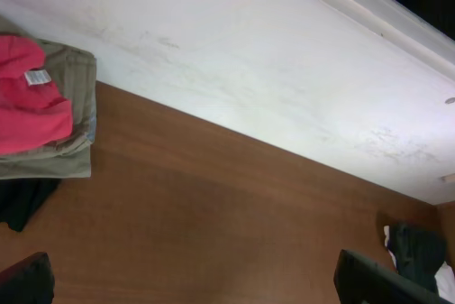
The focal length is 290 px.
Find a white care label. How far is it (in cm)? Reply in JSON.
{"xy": [38, 77], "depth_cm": 49.6}
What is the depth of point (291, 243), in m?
0.69
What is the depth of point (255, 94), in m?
0.62
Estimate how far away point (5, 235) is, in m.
0.46
